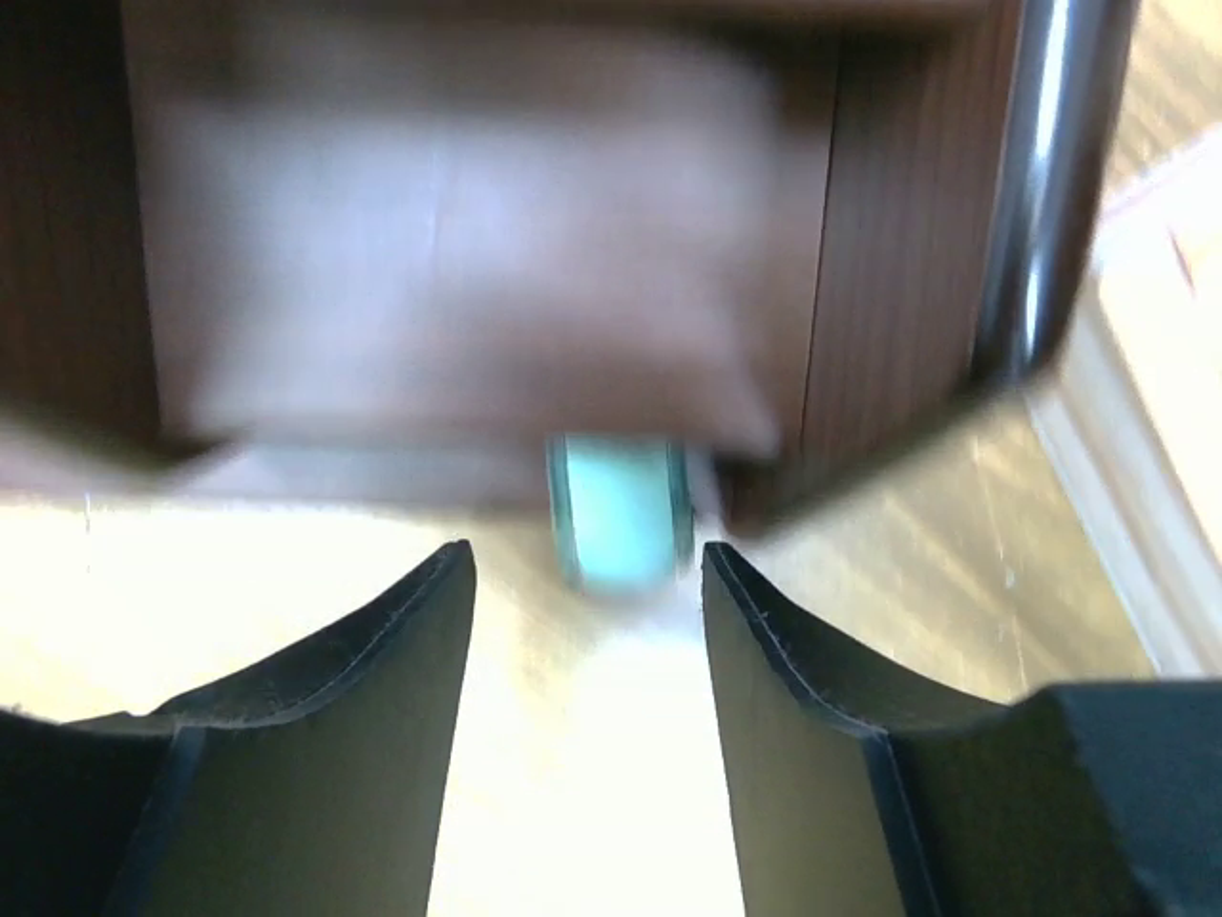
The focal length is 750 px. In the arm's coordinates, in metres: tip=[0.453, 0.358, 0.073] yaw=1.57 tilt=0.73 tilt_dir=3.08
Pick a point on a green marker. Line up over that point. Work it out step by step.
Green marker: pixel (615, 512)
Where the gripper would land: (585, 561)
Offset right in the picture ≈ 0.005 m
Offset up in the picture ≈ 0.013 m
Picture right, in the arm's axes = (cos(yaw), sin(yaw)) = (cos(1.57), sin(1.57)) = (0.001, 1.000)
Picture up, in the arm's axes = (-sin(yaw), cos(yaw)) = (-1.000, 0.001)
Move = offset right × picture right + offset up × picture up = 0.005 × (0.001, 1.000) + 0.013 × (-1.000, 0.001) = (-0.013, 0.005) m
New position = tip + move = (0.453, 0.358) + (-0.013, 0.005) = (0.440, 0.363) m
Length of the move = √((-0.013)² + 0.005²) = 0.014 m
Lined up already (within 0.02 m)? 0.014 < 0.02, so yes
